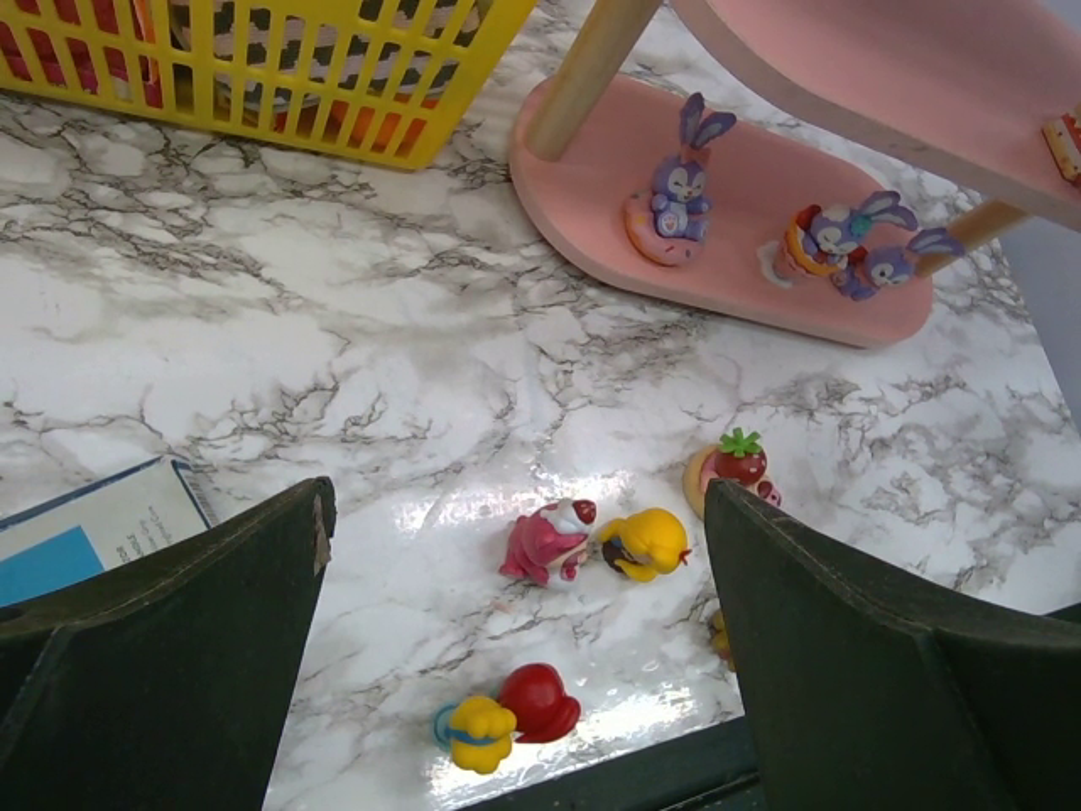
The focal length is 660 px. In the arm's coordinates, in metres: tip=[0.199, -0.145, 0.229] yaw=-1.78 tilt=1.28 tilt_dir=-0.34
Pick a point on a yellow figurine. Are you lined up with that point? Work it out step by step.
Yellow figurine: pixel (644, 544)
Spot straight below the gripper: (358, 596)
Gap right in the picture ≈ 0.141 m
Gap up in the picture ≈ 0.028 m
Picture right, in the arm's axes = (cos(yaw), sin(yaw)) = (cos(-1.78), sin(-1.78)) = (-0.208, -0.978)
Picture up, in the arm's axes = (-sin(yaw), cos(yaw)) = (0.978, -0.208)
Move = gap right × picture right + gap up × picture up = 0.141 × (-0.208, -0.978) + 0.028 × (0.978, -0.208) = (-0.002, -0.144) m
Goal = tip + move = (0.199, -0.145) + (-0.002, -0.144) = (0.197, -0.289) m
Distance to move = √((-0.002)² + (-0.144)²) = 0.144 m
Lined up (within 0.02 m)? 0.144 ≥ 0.02, so no
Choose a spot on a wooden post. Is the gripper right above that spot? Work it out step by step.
Wooden post: pixel (613, 26)
Spot straight below the gripper: (358, 596)
Gap right in the picture ≈ 0.081 m
Gap up in the picture ≈ 0.283 m
Picture right, in the arm's axes = (cos(yaw), sin(yaw)) = (cos(-1.78), sin(-1.78)) = (-0.208, -0.978)
Picture up, in the arm's axes = (-sin(yaw), cos(yaw)) = (0.978, -0.208)
Move = gap right × picture right + gap up × picture up = 0.081 × (-0.208, -0.978) + 0.283 × (0.978, -0.208) = (0.260, -0.138) m
Goal = tip + move = (0.199, -0.145) + (0.260, -0.138) = (0.459, -0.283) m
Distance to move = √(0.260² + (-0.138)²) = 0.294 m
Lined up (within 0.02 m)? 0.294 ≥ 0.02, so no
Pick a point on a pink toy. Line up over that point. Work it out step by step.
Pink toy: pixel (546, 541)
Spot straight below the gripper: (358, 596)
Gap right in the picture ≈ 0.081 m
Gap up in the picture ≈ 0.025 m
Picture right, in the arm's axes = (cos(yaw), sin(yaw)) = (cos(-1.78), sin(-1.78)) = (-0.208, -0.978)
Picture up, in the arm's axes = (-sin(yaw), cos(yaw)) = (0.978, -0.208)
Move = gap right × picture right + gap up × picture up = 0.081 × (-0.208, -0.978) + 0.025 × (0.978, -0.208) = (0.008, -0.084) m
Goal = tip + move = (0.199, -0.145) + (0.008, -0.084) = (0.207, -0.229) m
Distance to move = √(0.008² + (-0.084)²) = 0.084 m
Lined up already (within 0.02 m)? 0.084 ≥ 0.02, so no
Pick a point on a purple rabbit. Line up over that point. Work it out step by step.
Purple rabbit: pixel (678, 201)
Spot straight below the gripper: (358, 596)
Gap right in the picture ≈ 0.169 m
Gap up in the picture ≈ 0.253 m
Picture right, in the arm's axes = (cos(yaw), sin(yaw)) = (cos(-1.78), sin(-1.78)) = (-0.208, -0.978)
Picture up, in the arm's axes = (-sin(yaw), cos(yaw)) = (0.978, -0.208)
Move = gap right × picture right + gap up × picture up = 0.169 × (-0.208, -0.978) + 0.253 × (0.978, -0.208) = (0.212, -0.218) m
Goal = tip + move = (0.199, -0.145) + (0.212, -0.218) = (0.411, -0.363) m
Distance to move = √(0.212² + (-0.218)²) = 0.304 m
Lined up already (within 0.02 m)? 0.304 ≥ 0.02, so no
